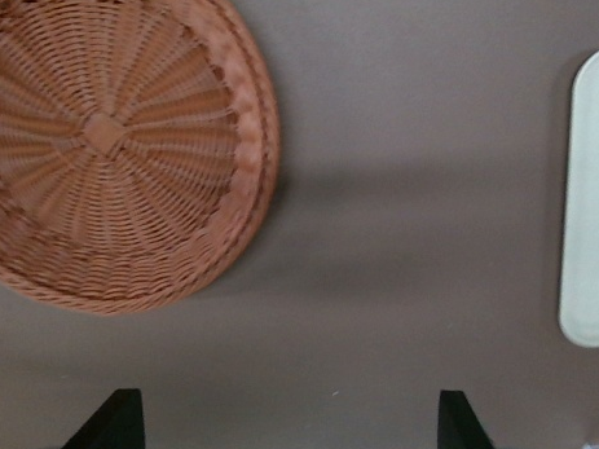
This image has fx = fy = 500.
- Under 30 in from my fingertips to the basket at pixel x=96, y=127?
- yes
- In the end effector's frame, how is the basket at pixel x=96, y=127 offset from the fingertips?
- left 7.1 in / up 3.9 in / forward 10.6 in
